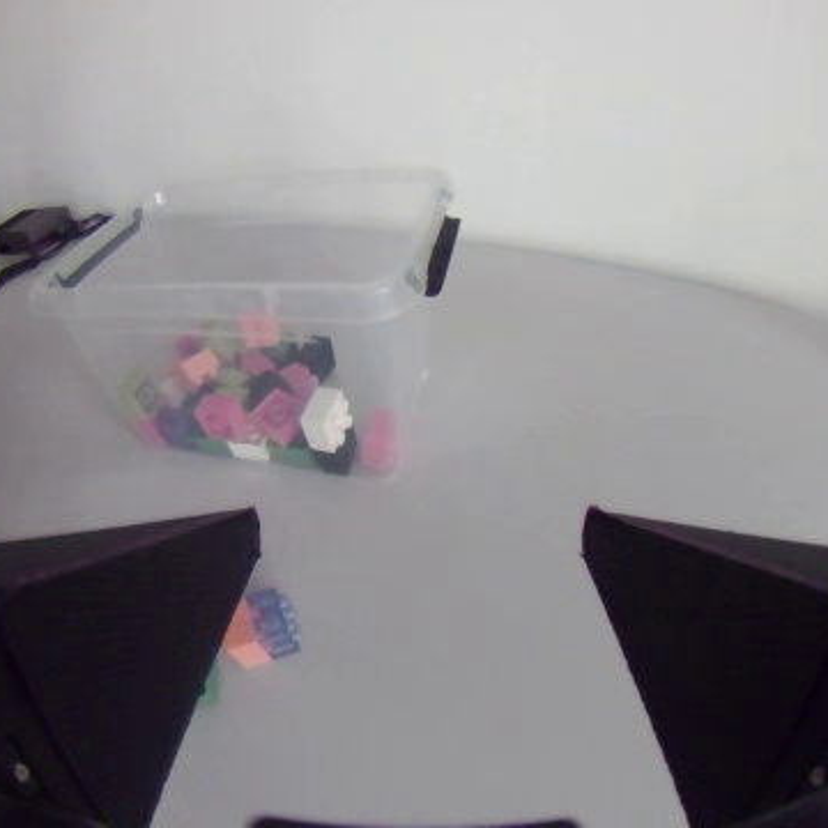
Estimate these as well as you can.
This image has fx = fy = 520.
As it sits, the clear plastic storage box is 17.9 cm tall.
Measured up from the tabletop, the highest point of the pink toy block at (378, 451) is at 7.1 cm.
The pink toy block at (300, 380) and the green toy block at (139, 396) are 15.3 cm apart.
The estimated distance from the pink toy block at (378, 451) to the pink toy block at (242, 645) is 16.1 cm.
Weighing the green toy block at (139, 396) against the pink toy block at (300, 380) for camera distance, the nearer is the pink toy block.
